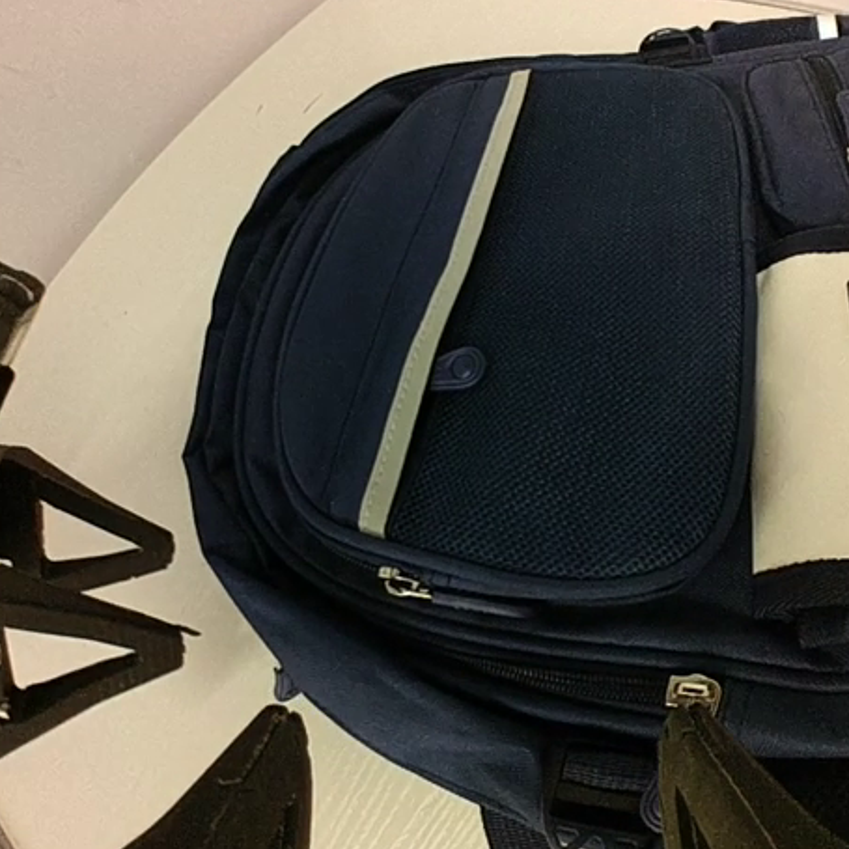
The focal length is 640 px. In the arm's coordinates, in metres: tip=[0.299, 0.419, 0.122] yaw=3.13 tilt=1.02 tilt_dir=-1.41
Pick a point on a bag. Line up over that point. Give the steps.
Bag: at (661, 379)
Spot straight below the gripper: (581, 743)
Error right in the image ≈ 0.033 m
Error up in the image ≈ 0.096 m
Image right, in the arm's axes = (cos(yaw), sin(yaw)) = (cos(3.13), sin(3.13)) = (-1.000, 0.012)
Image up, in the arm's axes = (-sin(yaw), cos(yaw)) = (-0.012, -1.000)
Move = error right × image right + error up × image up = 0.033 × (-1.000, 0.012) + 0.096 × (-0.012, -1.000) = (-0.034, -0.096) m
Goal = tip + move = (0.299, 0.419) + (-0.034, -0.096) = (0.265, 0.323) m
Length of the move = √((-0.034)² + (-0.096)²) = 0.102 m
Lined up before the move (within 0.02 m)? 0.102 ≥ 0.02, so no
